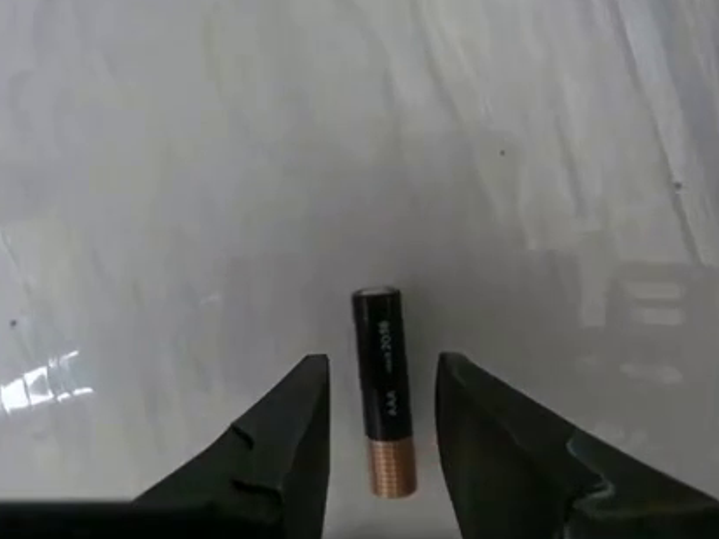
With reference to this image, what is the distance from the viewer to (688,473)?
0.118m

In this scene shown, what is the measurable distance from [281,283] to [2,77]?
7.8cm

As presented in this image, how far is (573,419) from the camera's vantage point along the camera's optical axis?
11.9 centimetres

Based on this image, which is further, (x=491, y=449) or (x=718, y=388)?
(x=718, y=388)

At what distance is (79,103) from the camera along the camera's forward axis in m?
0.123

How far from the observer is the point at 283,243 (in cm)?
12.2

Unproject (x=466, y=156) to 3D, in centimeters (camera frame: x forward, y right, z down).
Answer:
(11.4, 2.1, -2.3)

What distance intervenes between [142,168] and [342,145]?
4.5 cm

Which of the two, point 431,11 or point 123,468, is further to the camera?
point 123,468

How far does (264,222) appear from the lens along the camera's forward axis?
0.400 ft

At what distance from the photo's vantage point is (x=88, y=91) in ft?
0.402

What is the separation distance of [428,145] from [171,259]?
61mm

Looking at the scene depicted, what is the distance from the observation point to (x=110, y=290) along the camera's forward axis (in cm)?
12.9

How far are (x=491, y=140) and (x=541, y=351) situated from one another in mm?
44

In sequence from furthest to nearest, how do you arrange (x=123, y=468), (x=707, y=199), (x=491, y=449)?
(x=123, y=468), (x=707, y=199), (x=491, y=449)

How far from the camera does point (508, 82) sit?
111mm

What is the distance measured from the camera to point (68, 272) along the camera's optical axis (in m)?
0.129

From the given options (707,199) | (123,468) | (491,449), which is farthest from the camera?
(123,468)

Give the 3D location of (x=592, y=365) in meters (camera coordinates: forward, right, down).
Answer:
(0.117, 0.048, 0.020)

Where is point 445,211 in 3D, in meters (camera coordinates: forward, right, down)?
(0.117, 0.017, -0.012)

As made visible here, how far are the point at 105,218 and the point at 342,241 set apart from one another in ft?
0.179

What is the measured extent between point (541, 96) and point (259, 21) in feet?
0.192

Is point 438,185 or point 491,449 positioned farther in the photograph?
point 438,185
